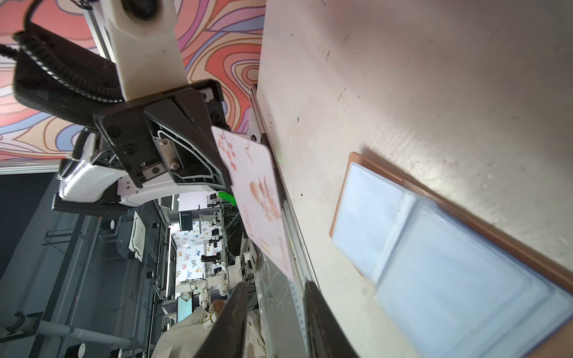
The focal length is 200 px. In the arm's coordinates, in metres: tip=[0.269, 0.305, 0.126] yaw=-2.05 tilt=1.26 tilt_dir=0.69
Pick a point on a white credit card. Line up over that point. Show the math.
White credit card: at (245, 155)
Where the gripper would land: (437, 258)
Gap right in the picture ≈ -0.022 m
Gap up in the picture ≈ 0.061 m
Picture right, in the arm's axes = (cos(yaw), sin(yaw)) = (cos(-2.05), sin(-2.05)) = (-0.461, -0.887)
Picture up, in the arm's axes = (-sin(yaw), cos(yaw)) = (0.887, -0.461)
Move = gap right × picture right + gap up × picture up = -0.022 × (-0.461, -0.887) + 0.061 × (0.887, -0.461) = (0.064, -0.009) m
Target = tip + move = (0.269, 0.305) + (0.064, -0.009) = (0.333, 0.296) m
Distance to move = √(0.064² + (-0.009)²) = 0.065 m
Already lined up (within 0.02 m)? 0.065 ≥ 0.02, so no
